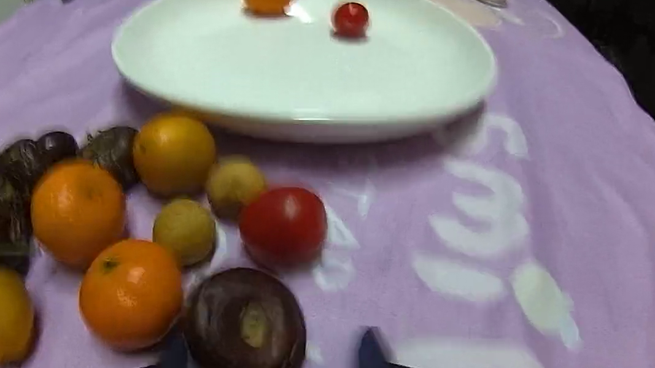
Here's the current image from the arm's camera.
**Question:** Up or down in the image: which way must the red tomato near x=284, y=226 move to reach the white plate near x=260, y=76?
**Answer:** Up.

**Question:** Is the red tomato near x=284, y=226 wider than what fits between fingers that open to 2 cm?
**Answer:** Yes.

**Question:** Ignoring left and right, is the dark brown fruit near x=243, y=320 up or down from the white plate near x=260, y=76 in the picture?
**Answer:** Down.

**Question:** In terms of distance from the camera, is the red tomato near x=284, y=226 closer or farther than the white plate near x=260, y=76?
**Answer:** Closer.

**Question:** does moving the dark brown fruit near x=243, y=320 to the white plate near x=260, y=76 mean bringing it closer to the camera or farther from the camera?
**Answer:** Farther.

